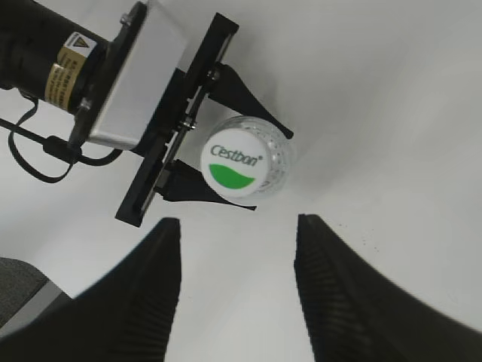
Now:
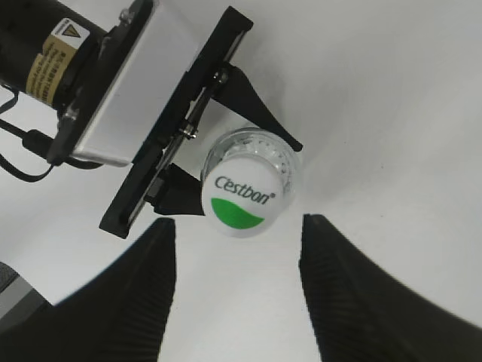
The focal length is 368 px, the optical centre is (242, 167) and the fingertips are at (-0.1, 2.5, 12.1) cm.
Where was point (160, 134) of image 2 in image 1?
[162, 126]
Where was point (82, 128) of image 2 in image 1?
[95, 114]
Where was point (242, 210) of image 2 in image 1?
[236, 173]
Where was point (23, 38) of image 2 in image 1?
[40, 52]
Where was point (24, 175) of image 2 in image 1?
[46, 176]
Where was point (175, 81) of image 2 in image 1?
[169, 75]
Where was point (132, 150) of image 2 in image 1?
[138, 133]
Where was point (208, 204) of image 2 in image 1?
[208, 171]
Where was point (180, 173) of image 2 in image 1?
[185, 167]
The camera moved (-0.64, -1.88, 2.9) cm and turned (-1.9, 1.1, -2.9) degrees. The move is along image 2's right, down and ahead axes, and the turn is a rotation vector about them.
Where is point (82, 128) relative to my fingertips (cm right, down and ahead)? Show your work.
Same point in image 1: (95, 114)
Lens distortion: small
Without the rotation = (95, 114) rotated by (1.9, -1.1, 2.9) degrees = (89, 93)
Parallax in y = 93 - 128 = -35 px
Pixels from centre = 93 - 167 = -74 px
Depth = (focal length * move down - pixels from centre * move ahead) / parallax = (368 * (-1.88) - (-74) * 2.9) / (-35) = (-691.84 - (-214.6)) / (-35) = -477.24 / (-35) = 13.6 cm
Right of the camera = (x - centre x) * depth / focal length = (82 - 242) * 13.6 / 368 = -5.9 cm
Down from the camera = (y - centre y) * depth / focal length = (128 - 167) * 13.6 / 368 = -1.4 cm
From the fingertips = (right, down, depth) - fingertips = (-5.9, -1.4, 13.6) - (-0.1, 2.5, 12.1) = (-5.8, -3.9, 1.5) cm
Between the fingers? no
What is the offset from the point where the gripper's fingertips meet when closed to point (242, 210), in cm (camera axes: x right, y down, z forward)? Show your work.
Same point in image 1: (236, 173)
Lens distortion: small
Without the rotation = (236, 173) rotated by (1.9, -1.1, 2.9) degrees = (229, 160)
Parallax in y = 160 - 210 = -50 px
Pixels from centre = 160 - 167 = -7 px
Depth = (focal length * move down - pixels from centre * move ahead) / parallax = (368 * (-1.88) - (-7) * 2.9) / (-50) = (-691.84 - (-20.3)) / (-50) = -671.54 / (-50) = 13.4 cm
Right of the camera = (x - centre x) * depth / focal length = (242 - 242) * 13.4 / 368 = 0.0 cm
Down from the camera = (y - centre y) * depth / focal length = (210 - 167) * 13.4 / 368 = 1.6 cm
From the fingertips = (right, down, depth) - fingertips = (0.0, 1.6, 13.4) - (-0.1, 2.5, 12.1) = (0.1, -0.9, 1.3) cm
Between the fingers? no
